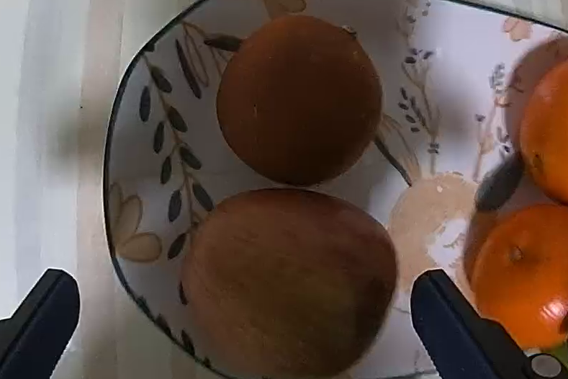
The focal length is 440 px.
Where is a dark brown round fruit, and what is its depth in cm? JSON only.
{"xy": [301, 99], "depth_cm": 12.6}
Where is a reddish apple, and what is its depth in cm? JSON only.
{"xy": [287, 282], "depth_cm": 10.9}
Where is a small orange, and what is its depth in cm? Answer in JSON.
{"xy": [539, 272], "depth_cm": 13.3}
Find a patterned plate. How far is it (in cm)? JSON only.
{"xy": [140, 120], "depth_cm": 15.2}
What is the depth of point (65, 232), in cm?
16.9
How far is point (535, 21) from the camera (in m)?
0.173
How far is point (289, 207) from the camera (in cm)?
11.9
